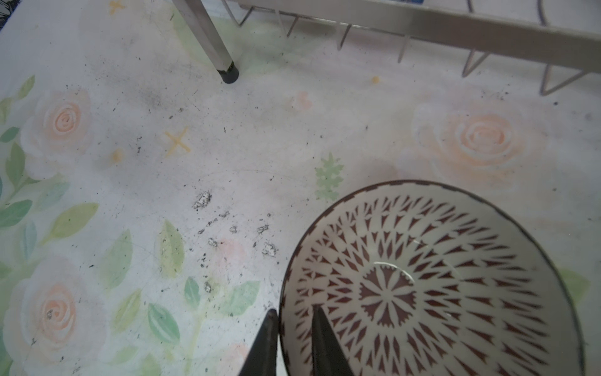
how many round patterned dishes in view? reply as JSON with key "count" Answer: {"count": 1}
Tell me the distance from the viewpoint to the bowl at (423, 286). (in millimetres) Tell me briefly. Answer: Along the camera's viewing axis, the bowl at (423, 286) is 125 mm out.
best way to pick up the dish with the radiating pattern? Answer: Pinch the rim gently, keep it level
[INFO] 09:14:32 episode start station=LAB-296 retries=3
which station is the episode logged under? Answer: The episode is logged under station LAB-296.
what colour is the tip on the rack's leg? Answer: The tip on the rack's leg is black.
